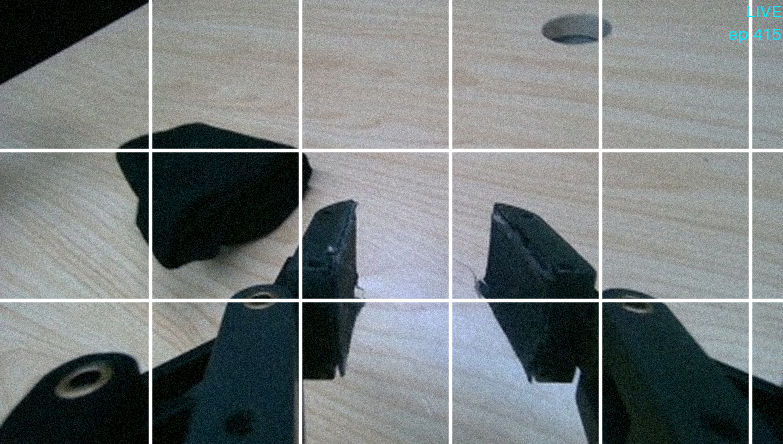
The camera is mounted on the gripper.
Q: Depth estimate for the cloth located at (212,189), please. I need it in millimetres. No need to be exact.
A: 194
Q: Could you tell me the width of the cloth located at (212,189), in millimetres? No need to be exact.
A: 87
